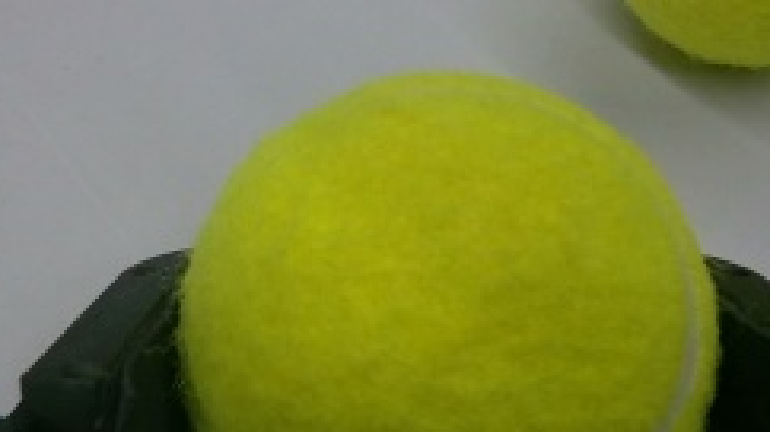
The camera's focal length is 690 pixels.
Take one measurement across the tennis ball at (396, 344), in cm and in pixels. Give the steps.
Real size ~ 5.8 cm
Edge pixels: (182, 344), (714, 344)
Size in pixels = 714 - 182 = 532 px
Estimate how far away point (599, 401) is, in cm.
6.6
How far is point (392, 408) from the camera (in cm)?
6.4
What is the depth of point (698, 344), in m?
0.073
